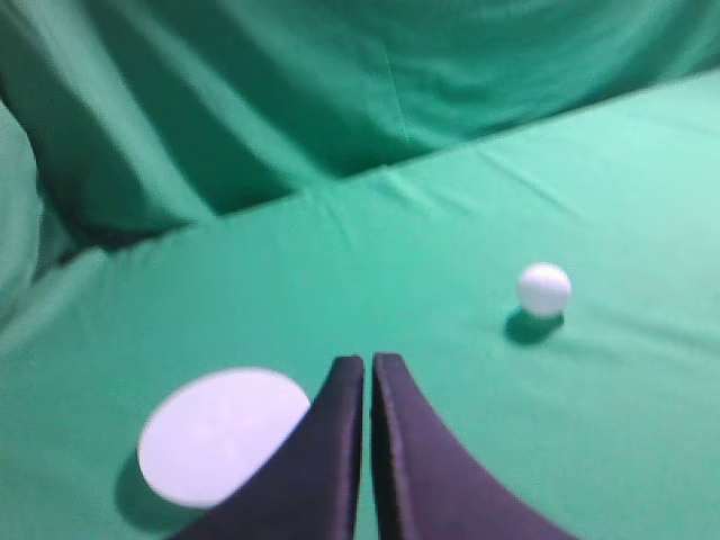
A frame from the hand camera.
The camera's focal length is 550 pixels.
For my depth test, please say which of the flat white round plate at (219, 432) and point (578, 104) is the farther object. Point (578, 104)
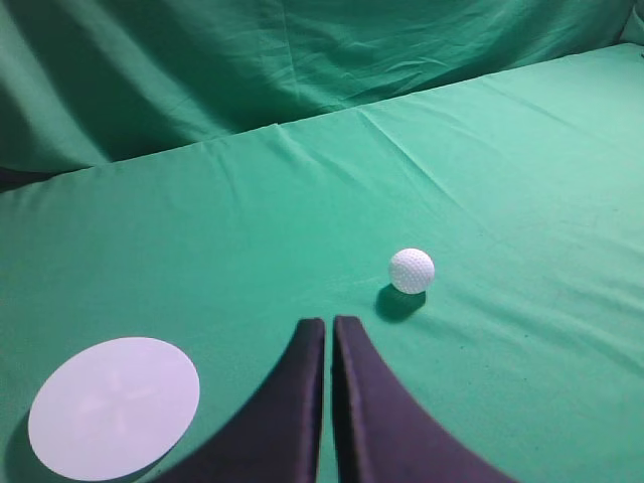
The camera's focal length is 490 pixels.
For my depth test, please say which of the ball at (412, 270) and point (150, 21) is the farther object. Point (150, 21)
